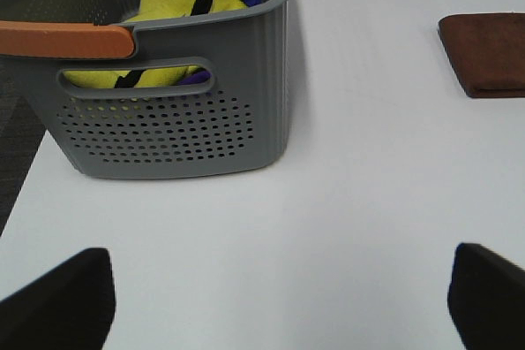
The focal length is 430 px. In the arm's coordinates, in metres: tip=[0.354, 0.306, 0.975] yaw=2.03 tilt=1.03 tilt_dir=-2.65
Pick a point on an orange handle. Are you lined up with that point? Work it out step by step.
Orange handle: at (66, 40)
Where the gripper would land if it went straight down: below the image
Offset right in the image ≈ -0.144 m
Offset up in the image ≈ 0.196 m
Image right, in the arm's axes = (cos(yaw), sin(yaw)) = (cos(2.03), sin(2.03)) = (-0.443, 0.896)
Image up, in the arm's axes = (-sin(yaw), cos(yaw)) = (-0.896, -0.443)
Move = offset right × image right + offset up × image up = -0.144 × (-0.443, 0.896) + 0.196 × (-0.896, -0.443) = (-0.112, -0.216) m
Target = tip + move = (0.354, 0.306) + (-0.112, -0.216) = (0.242, 0.090) m
Distance to move = √((-0.112)² + (-0.216)²) = 0.243 m
Lined up (within 0.02 m)? 0.243 ≥ 0.02, so no
